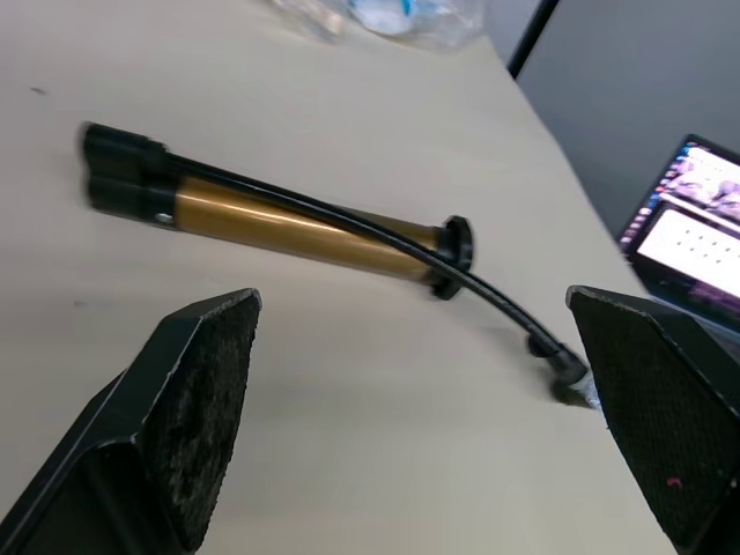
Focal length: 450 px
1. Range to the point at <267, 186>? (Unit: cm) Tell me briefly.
Looks like 20.7 cm.
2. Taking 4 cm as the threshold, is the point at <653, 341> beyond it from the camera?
Yes
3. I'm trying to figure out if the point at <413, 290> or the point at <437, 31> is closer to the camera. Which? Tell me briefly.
The point at <413, 290> is nearer the lens.
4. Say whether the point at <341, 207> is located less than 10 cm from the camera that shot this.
No
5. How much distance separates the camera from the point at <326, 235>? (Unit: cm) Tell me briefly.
Looks like 21.8 cm.
